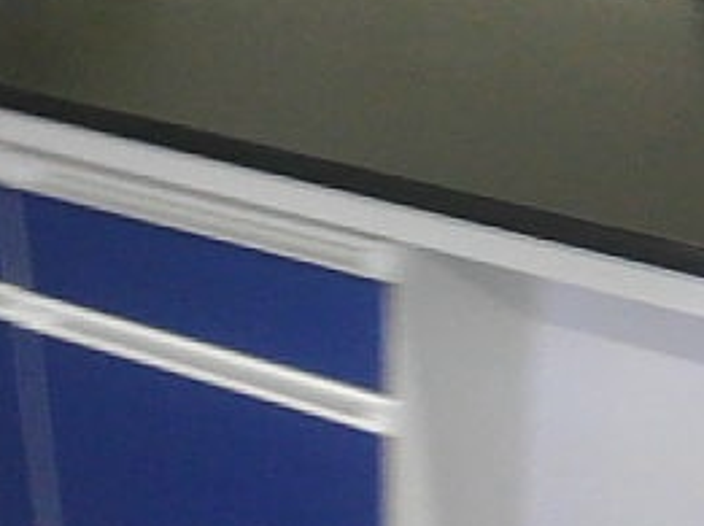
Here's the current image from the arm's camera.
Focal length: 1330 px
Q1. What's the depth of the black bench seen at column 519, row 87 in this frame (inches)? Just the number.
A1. 47.6

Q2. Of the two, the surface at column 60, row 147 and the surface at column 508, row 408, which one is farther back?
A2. surface at column 508, row 408

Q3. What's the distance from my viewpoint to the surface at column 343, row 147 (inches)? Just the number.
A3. 42.2

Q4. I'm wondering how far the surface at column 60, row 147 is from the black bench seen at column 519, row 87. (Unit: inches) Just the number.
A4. 15.9

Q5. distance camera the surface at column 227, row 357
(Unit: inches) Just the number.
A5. 46.6

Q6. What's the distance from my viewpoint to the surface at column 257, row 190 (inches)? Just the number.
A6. 42.9

